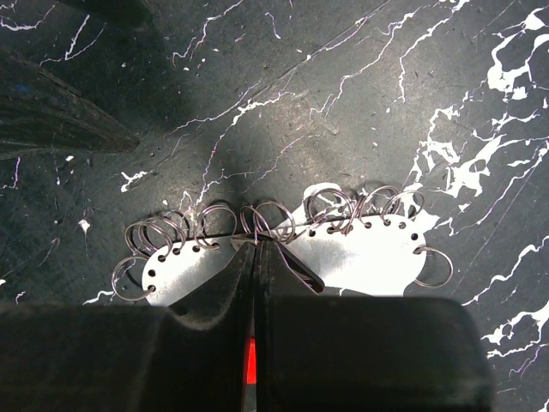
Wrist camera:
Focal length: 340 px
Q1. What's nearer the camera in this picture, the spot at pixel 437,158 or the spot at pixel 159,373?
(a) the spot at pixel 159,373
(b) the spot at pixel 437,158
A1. a

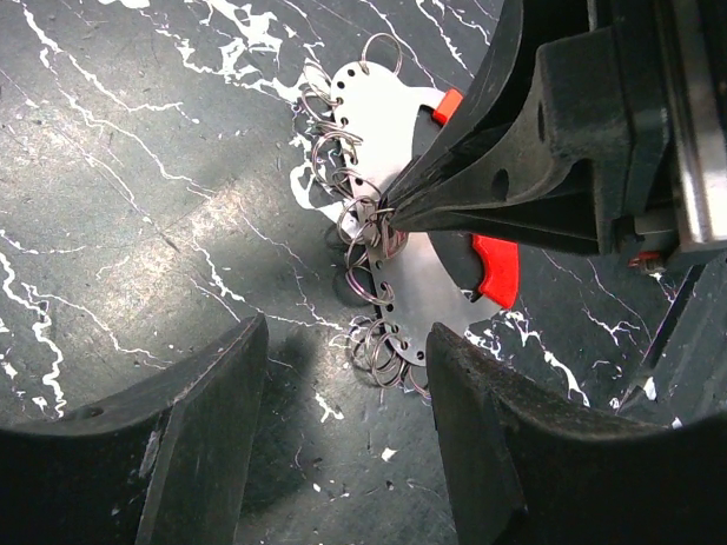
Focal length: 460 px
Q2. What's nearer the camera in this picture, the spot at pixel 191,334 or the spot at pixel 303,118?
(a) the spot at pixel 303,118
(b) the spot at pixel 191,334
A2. b

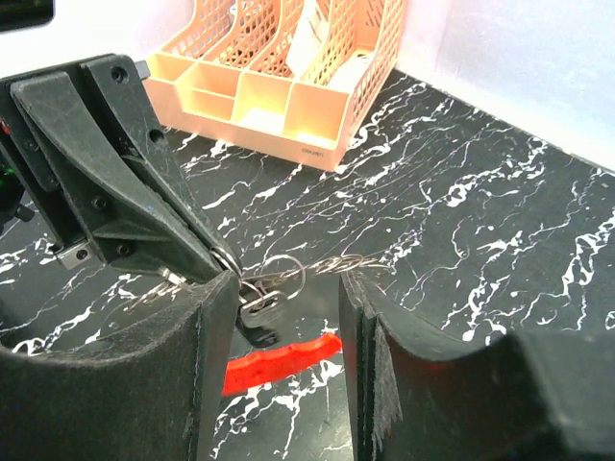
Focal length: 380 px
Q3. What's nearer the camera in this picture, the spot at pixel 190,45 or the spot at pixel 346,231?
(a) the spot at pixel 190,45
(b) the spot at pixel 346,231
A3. b

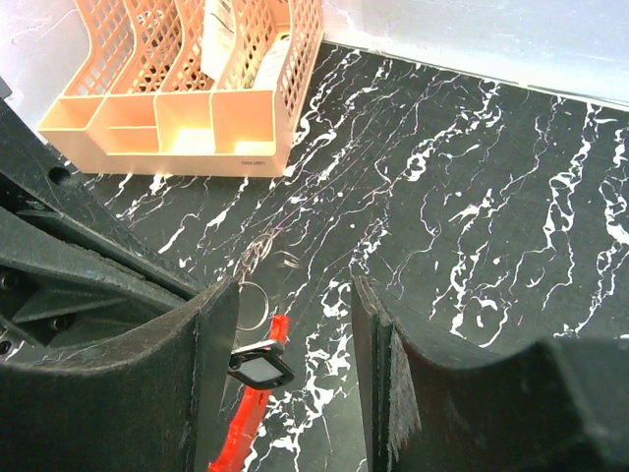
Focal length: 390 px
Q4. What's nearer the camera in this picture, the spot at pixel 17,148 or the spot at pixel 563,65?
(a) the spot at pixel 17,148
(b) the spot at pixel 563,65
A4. a

